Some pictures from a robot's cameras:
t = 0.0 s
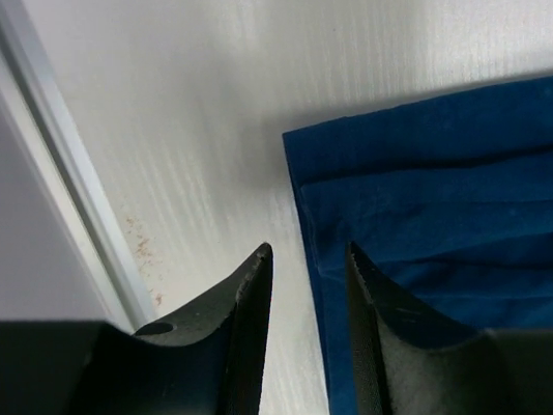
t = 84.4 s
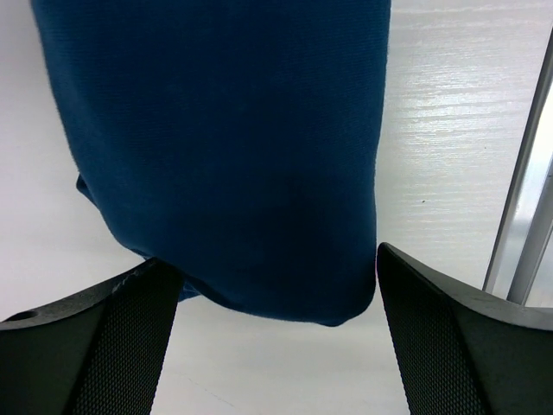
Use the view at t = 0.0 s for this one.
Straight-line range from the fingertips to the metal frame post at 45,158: 16 centimetres.
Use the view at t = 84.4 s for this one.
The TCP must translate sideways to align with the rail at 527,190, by 11 centimetres right.
